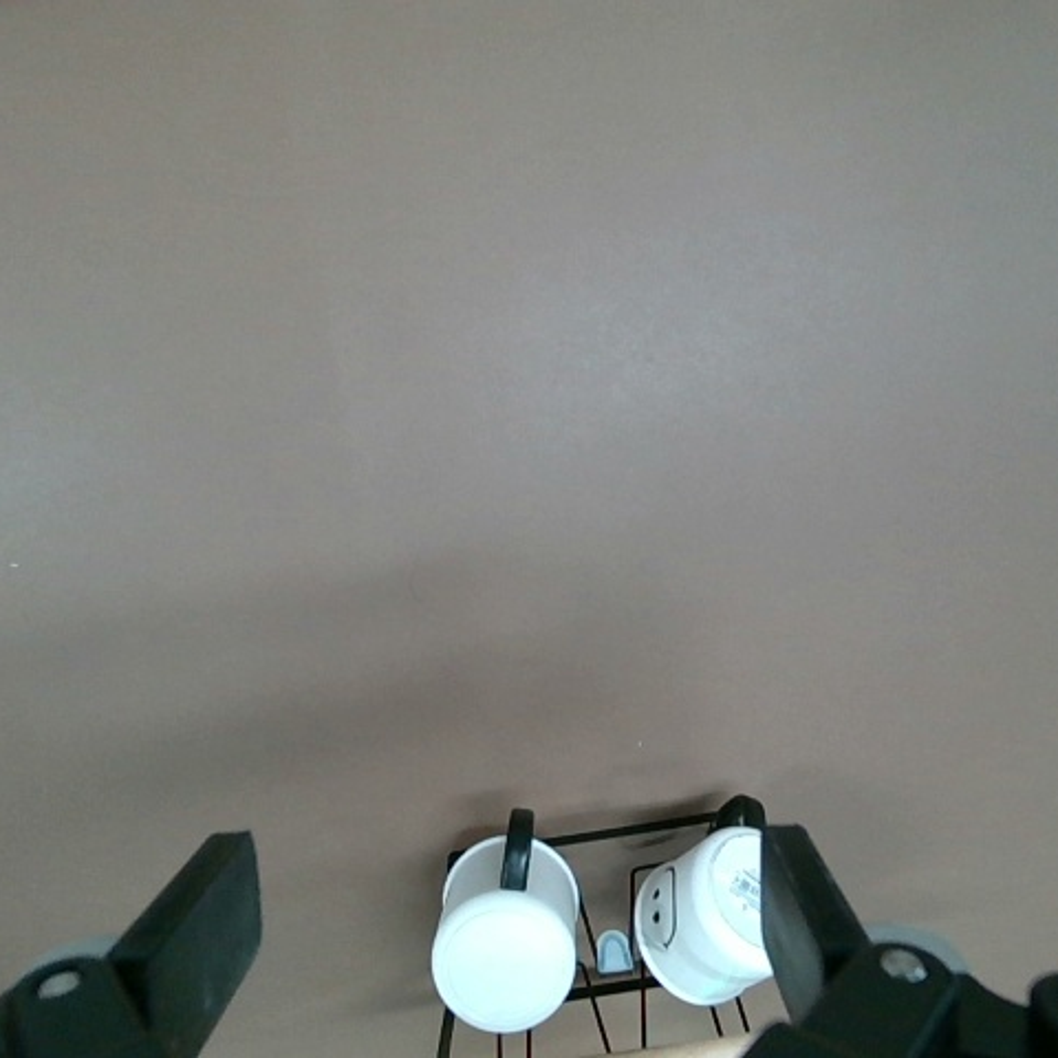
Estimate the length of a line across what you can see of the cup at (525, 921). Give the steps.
Physical size ≈ 7.9 cm
Edges: (441, 918), (573, 924)
Size in pixels = √((573 - 441)² + (924 - 918)²) = 132 px
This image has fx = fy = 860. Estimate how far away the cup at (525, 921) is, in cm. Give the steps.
Depth = focal length × physical size / size in pixels = 860 × 7.9 / 132 = 51.5 cm
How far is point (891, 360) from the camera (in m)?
0.612
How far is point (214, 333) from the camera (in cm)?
59.4
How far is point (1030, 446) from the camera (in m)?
0.623
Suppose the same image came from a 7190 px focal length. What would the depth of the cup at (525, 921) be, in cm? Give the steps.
Depth = focal length × physical size / size in pixels = 7190 × 7.9 / 132 = 430.3 cm
